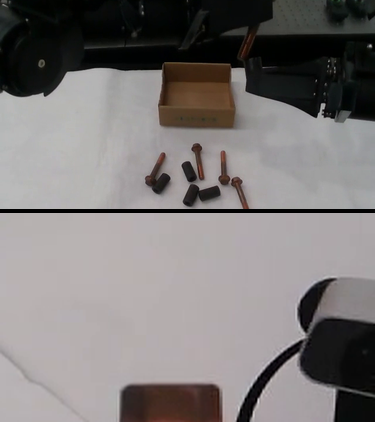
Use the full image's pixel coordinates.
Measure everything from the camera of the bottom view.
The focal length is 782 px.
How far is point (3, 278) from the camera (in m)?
0.70
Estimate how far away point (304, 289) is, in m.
0.64
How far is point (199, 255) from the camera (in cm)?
65.0
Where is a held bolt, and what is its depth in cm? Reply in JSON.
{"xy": [164, 413], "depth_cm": 11.2}
